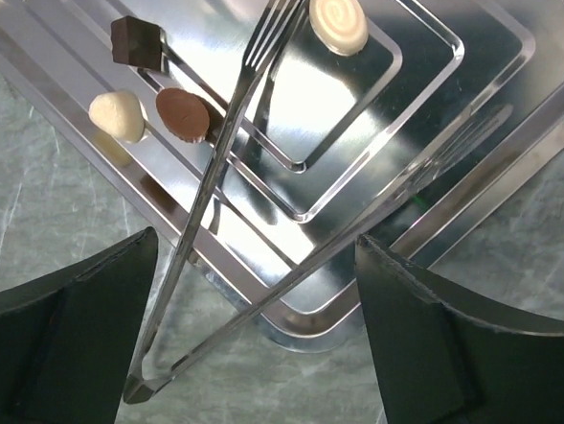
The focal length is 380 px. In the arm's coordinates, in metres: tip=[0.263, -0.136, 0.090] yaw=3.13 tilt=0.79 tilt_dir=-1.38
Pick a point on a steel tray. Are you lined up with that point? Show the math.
Steel tray: at (474, 39)
Where the gripper would land, going straight down: (287, 211)
Gap right in the image ≈ 0.097 m
Gap up in the image ≈ 0.095 m
Image right, in the arm's axes = (cos(yaw), sin(yaw)) = (cos(3.13), sin(3.13)) = (-1.000, 0.012)
Image up, in the arm's axes = (-sin(yaw), cos(yaw)) = (-0.012, -1.000)
Move = gap right × image right + gap up × image up = 0.097 × (-1.000, 0.012) + 0.095 × (-0.012, -1.000) = (-0.098, -0.094) m
Goal = tip + move = (0.263, -0.136) + (-0.098, -0.094) = (0.165, -0.230) m
Distance to move = √((-0.098)² + (-0.094)²) = 0.136 m
Lined up (within 0.02 m)? 0.136 ≥ 0.02, so no
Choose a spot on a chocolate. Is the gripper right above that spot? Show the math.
Chocolate: at (182, 111)
Where the gripper would land, going straight down: (287, 211)
Gap right in the image ≈ -0.060 m
Gap up in the image ≈ 0.058 m
Image right, in the arm's axes = (cos(yaw), sin(yaw)) = (cos(3.13), sin(3.13)) = (-1.000, 0.012)
Image up, in the arm's axes = (-sin(yaw), cos(yaw)) = (-0.012, -1.000)
Move = gap right × image right + gap up × image up = -0.060 × (-1.000, 0.012) + 0.058 × (-0.012, -1.000) = (0.059, -0.059) m
Goal = tip + move = (0.263, -0.136) + (0.059, -0.059) = (0.322, -0.195) m
Distance to move = √(0.059² + (-0.059)²) = 0.083 m
Lined up (within 0.02 m)? 0.083 ≥ 0.02, so no
